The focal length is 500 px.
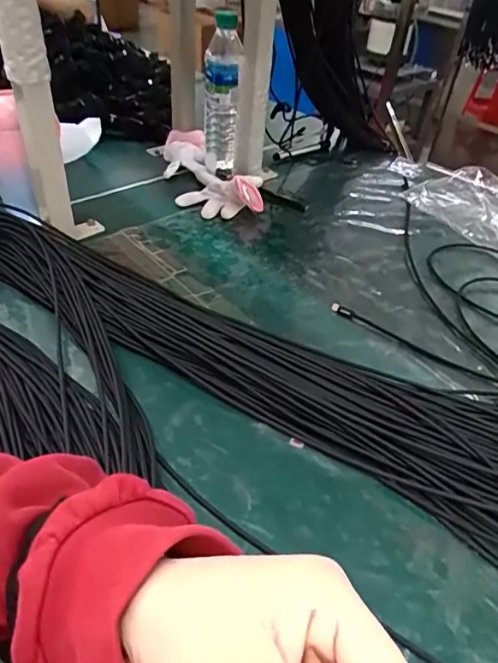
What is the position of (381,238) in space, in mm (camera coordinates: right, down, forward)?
(197, -139, 739)

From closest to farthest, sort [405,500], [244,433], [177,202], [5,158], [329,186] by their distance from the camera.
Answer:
[405,500]
[244,433]
[5,158]
[177,202]
[329,186]

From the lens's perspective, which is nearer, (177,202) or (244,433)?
(244,433)

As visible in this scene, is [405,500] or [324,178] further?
[324,178]

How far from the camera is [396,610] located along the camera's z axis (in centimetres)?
34.1

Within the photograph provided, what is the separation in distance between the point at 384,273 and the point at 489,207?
292 millimetres

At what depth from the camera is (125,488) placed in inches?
8.97

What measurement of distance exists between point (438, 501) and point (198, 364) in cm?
24.6

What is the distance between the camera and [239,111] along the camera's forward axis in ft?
2.51

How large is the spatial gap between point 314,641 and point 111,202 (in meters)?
0.68

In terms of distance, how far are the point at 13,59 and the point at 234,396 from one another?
373 mm

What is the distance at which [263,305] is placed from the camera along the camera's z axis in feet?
1.96

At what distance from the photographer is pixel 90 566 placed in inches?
7.39

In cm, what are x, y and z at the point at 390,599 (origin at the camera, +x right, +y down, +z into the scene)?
(9.9, 18.8, 34.7)

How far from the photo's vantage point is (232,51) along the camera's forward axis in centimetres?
83.0

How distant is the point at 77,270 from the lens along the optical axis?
1.827ft

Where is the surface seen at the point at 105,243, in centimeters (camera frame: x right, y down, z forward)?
(-18.5, -11.4, 63.9)

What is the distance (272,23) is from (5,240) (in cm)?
49.2

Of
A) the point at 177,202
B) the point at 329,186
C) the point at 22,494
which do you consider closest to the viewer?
the point at 22,494

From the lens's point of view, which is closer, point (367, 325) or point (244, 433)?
point (244, 433)

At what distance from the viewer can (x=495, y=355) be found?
1.836 ft

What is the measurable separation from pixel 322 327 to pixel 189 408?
18.9 cm

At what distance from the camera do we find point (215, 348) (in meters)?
0.50
